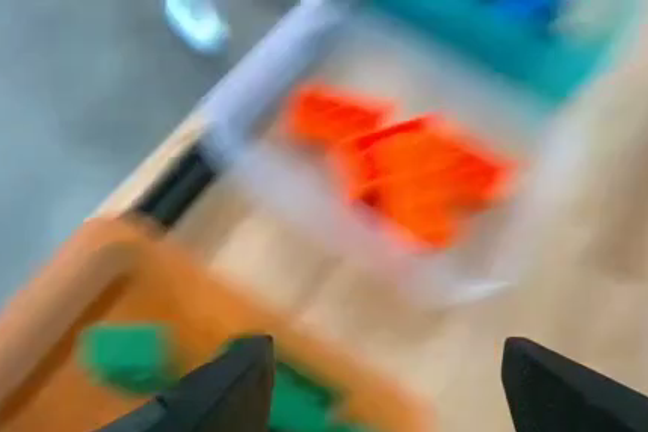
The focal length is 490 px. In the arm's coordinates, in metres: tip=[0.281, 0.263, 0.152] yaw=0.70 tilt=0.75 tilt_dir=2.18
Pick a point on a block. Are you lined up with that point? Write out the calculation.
Block: pixel (126, 348)
Spot straight below the gripper: (350, 427)
Offset right in the picture ~ -0.096 m
Offset up in the picture ~ 0.026 m
Picture right, in the arm's axes = (cos(yaw), sin(yaw)) = (cos(0.70), sin(0.70)) = (0.765, 0.644)
Picture up, in the arm's axes = (-sin(yaw), cos(yaw)) = (-0.644, 0.765)
Move = offset right * picture right + offset up * picture up = -0.096 * (0.765, 0.644) + 0.026 * (-0.644, 0.765) = (-0.090, -0.042) m
New position = tip + move = (0.281, 0.263) + (-0.090, -0.042) = (0.191, 0.221) m
Length of the move = sqrt((-0.090)**2 + (-0.042)**2) = 0.099 m
Lined up (within 0.02 m)? 0.099 >= 0.02, so no
